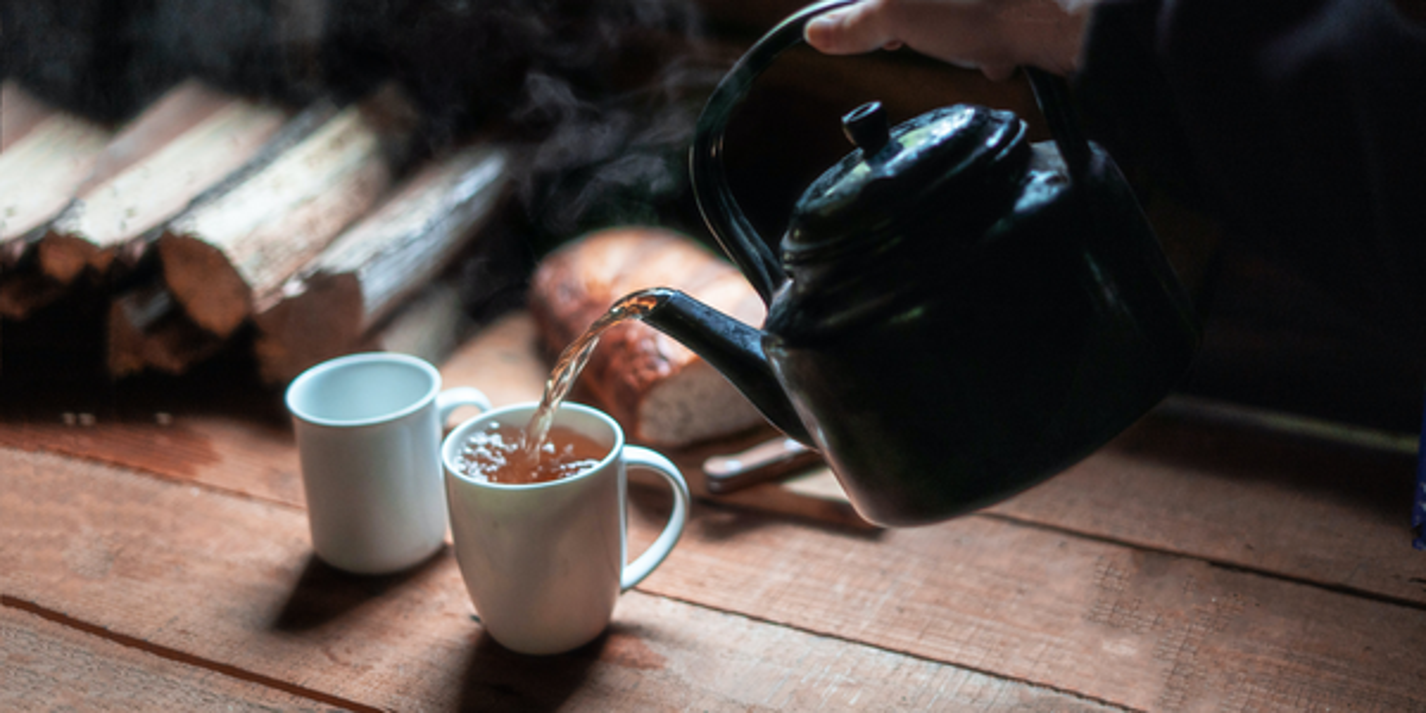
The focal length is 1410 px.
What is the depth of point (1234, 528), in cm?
84.4
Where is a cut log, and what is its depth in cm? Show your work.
Pixel: (276, 215)
Endpoints: (174, 298), (393, 98)
Apparent span = √((393 - 174)² + (298 - 98)²) = 297 px
Physical span ≈ 21.0 cm
Distance = focal length · physical span / apparent span = 1410 · 21.0 / 297 = 99.7 cm
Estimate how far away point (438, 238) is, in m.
1.07
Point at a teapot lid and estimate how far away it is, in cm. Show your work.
Pixel: (909, 179)
Endpoints: (783, 238), (1025, 134)
Apparent span = √((1025 - 783)² + (238 - 134)²) = 263 px
Physical span ≈ 10.5 cm
Distance = focal length · physical span / apparent span = 1410 · 10.5 / 263 = 56.3 cm
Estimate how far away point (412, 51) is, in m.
1.19
